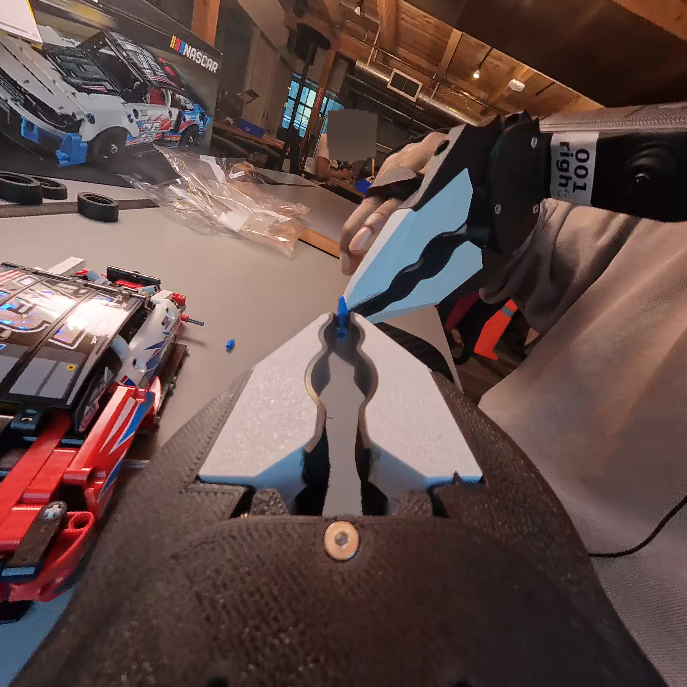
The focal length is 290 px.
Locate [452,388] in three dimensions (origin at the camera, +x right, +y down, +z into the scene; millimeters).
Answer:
(34, 14, 89)

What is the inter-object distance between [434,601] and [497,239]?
0.631 ft

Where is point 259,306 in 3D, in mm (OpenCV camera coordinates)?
(-109, -48, 376)

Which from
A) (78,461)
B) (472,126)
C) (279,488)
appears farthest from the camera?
(472,126)

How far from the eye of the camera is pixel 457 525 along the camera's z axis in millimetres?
52

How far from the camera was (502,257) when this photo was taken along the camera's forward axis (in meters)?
0.20

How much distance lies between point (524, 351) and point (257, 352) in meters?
3.49

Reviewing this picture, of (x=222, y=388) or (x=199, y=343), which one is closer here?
(x=222, y=388)

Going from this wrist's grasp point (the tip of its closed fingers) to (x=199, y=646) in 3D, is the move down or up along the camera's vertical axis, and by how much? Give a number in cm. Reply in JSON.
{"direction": "down", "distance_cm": 5.6}

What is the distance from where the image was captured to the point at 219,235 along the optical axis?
51.6 centimetres

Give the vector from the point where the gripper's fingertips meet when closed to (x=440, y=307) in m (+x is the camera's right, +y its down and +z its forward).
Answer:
(0.369, -0.122, 0.941)

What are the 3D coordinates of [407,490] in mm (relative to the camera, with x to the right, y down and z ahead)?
(15, 34, 66)

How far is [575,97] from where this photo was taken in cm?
405.4

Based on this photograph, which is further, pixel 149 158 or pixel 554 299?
pixel 149 158

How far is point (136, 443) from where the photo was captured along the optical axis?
183 mm

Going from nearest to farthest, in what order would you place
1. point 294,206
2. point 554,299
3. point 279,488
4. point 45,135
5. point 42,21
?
point 279,488
point 554,299
point 42,21
point 45,135
point 294,206

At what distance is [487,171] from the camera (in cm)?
16.1

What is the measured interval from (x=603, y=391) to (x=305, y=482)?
0.24 m

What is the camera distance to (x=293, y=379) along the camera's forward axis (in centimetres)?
9.2

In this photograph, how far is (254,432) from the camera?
0.07 metres

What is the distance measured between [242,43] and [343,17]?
71.28 inches

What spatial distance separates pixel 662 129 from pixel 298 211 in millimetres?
648

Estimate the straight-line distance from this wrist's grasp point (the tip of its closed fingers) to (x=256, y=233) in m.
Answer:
0.48

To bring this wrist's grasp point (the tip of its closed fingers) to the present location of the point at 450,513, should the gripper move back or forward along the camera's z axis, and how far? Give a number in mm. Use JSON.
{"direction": "back", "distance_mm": 95}

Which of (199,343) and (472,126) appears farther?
(199,343)

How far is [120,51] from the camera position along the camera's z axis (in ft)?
1.39

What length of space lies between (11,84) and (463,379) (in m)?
2.27
